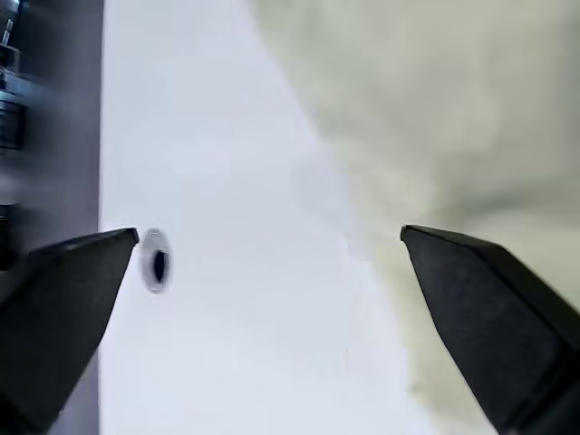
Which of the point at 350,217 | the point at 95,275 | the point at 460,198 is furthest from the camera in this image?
the point at 350,217

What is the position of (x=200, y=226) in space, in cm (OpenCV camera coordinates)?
(-7.6, -0.4, 23.4)

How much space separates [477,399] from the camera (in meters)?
0.063

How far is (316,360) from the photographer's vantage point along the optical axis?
159mm

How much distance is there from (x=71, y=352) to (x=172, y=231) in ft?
0.664

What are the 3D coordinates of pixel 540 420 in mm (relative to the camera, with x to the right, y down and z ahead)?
(43, 33, 46)

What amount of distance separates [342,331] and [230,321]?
0.094 m

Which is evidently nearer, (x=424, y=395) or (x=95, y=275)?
(x=95, y=275)

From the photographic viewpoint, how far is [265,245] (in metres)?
0.189

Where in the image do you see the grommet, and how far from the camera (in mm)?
[157,263], 272 mm

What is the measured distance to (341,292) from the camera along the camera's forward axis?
151 mm

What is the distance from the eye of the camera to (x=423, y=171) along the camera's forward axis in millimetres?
125

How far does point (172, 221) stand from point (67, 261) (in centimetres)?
20.3

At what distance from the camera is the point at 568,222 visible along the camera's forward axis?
0.094 metres

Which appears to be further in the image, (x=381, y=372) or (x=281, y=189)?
(x=281, y=189)

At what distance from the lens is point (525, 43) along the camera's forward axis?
10.7 cm

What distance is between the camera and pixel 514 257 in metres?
0.061

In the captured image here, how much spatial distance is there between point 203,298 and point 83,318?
16.1 cm
